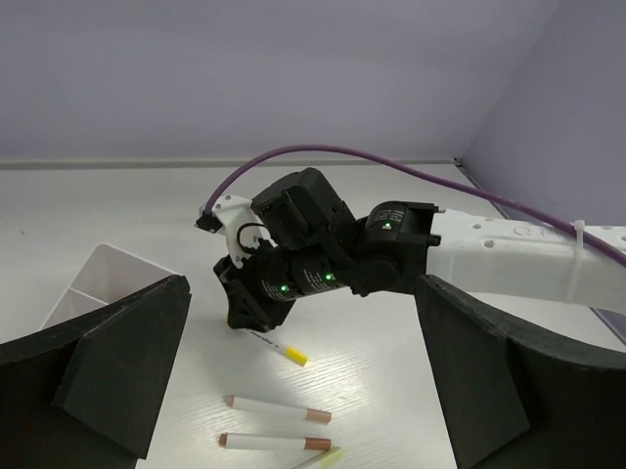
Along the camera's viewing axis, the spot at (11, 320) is 43 centimetres out.
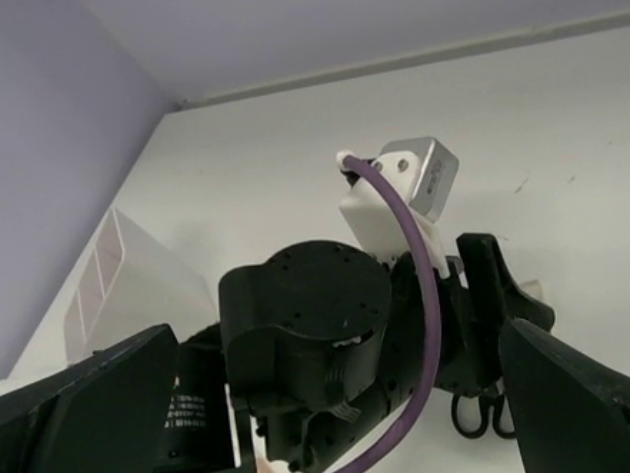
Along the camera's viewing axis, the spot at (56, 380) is 11 centimetres out.
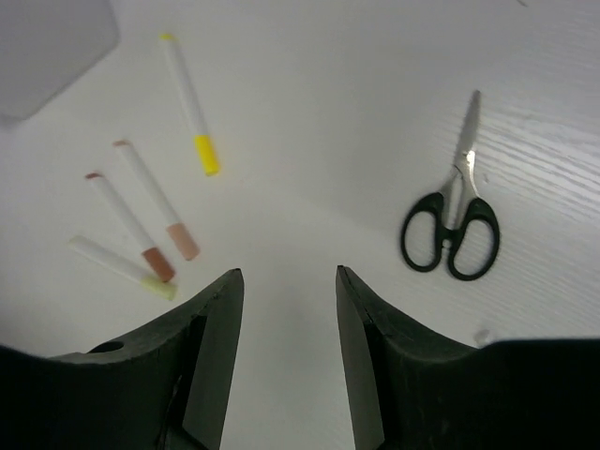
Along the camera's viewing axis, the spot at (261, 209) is 28 centimetres out.
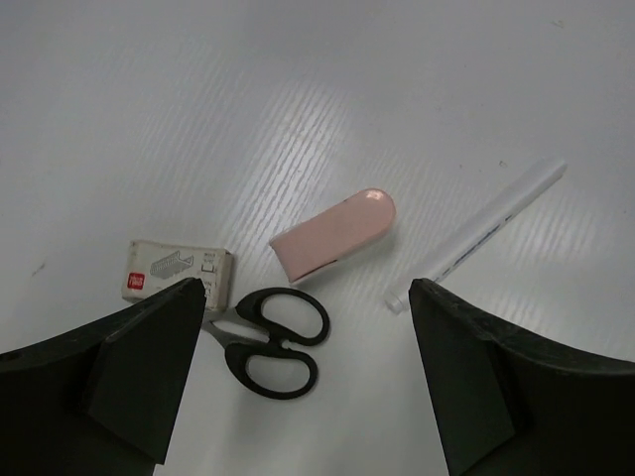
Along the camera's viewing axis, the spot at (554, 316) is 21 centimetres out.
